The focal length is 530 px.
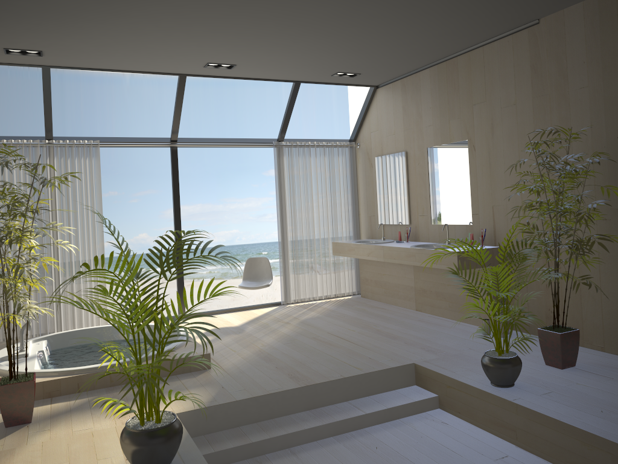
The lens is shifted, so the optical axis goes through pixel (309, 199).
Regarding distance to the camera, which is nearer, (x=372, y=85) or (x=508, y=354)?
(x=508, y=354)

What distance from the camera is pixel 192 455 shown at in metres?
2.75

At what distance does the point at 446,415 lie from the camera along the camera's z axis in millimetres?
3761

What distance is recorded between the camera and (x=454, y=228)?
5.66 metres

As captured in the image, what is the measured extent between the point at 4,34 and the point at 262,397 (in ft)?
11.4

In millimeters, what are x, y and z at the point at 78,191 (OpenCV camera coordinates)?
(-2514, -95, 5833)

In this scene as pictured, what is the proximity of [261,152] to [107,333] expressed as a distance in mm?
12146

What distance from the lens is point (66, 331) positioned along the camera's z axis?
5.20 meters

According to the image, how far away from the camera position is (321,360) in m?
4.33

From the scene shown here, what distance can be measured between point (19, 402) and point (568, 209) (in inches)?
150

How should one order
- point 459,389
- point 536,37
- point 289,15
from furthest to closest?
point 536,37, point 289,15, point 459,389

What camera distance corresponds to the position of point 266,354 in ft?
15.1

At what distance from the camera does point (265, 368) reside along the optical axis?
4189 mm

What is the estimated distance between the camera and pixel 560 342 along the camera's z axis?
12.4 feet

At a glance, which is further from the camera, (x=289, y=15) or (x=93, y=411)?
(x=289, y=15)

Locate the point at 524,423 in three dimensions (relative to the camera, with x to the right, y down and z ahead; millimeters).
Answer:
(1283, 1326, 3177)

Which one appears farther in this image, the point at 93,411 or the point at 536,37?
the point at 536,37

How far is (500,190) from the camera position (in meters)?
5.06

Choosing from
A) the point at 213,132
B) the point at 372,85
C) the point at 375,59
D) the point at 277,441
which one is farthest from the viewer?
the point at 213,132

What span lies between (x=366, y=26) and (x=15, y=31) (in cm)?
282

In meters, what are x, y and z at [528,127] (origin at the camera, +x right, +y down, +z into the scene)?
(1.95, -0.64, 4.74)

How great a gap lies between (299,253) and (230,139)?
170 centimetres

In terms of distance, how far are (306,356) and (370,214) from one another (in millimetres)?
3012
